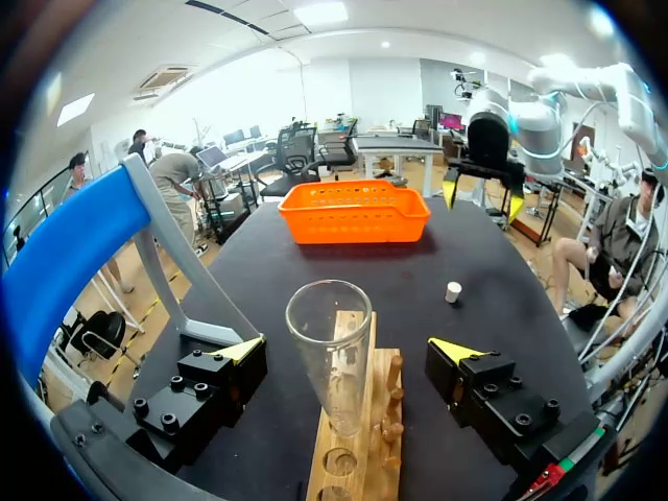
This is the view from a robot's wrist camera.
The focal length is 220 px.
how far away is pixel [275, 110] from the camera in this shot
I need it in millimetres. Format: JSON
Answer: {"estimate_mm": 4072}
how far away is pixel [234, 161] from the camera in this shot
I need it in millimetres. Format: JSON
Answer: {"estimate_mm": 1762}
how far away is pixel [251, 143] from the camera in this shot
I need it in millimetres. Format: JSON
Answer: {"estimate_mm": 4322}
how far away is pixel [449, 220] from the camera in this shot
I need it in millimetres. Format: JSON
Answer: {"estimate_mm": 501}
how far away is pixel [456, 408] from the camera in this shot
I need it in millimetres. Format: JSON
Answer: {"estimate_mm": 62}
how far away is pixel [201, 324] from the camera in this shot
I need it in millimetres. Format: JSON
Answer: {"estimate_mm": 283}
